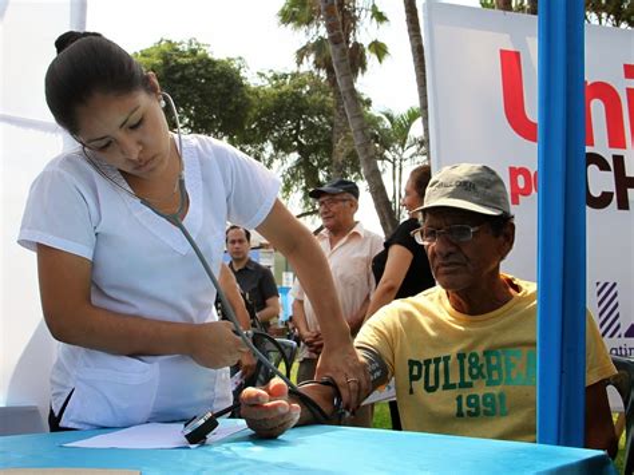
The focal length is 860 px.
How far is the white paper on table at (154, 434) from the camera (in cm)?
128.2
